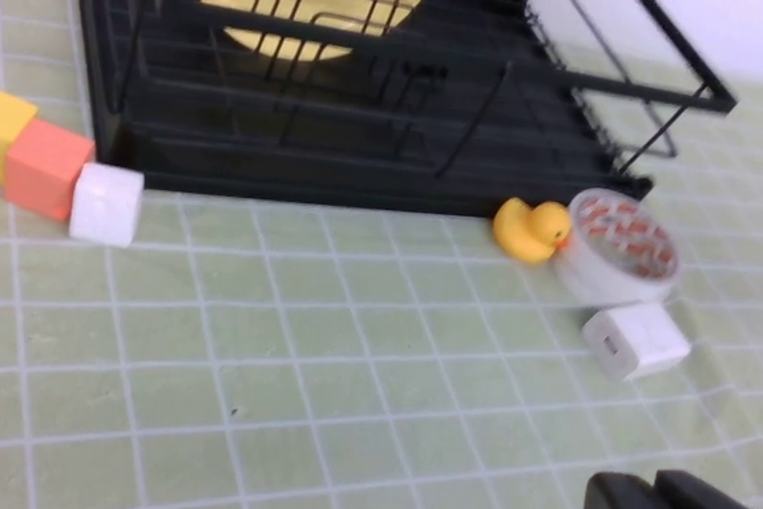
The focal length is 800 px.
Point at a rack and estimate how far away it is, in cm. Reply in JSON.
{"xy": [451, 113], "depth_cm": 64.1}
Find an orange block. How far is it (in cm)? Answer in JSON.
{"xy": [47, 158], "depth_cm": 42.9}
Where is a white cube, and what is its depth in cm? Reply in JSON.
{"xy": [108, 192], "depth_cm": 43.2}
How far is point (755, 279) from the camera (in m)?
0.69
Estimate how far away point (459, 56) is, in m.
0.46
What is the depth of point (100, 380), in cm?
40.2
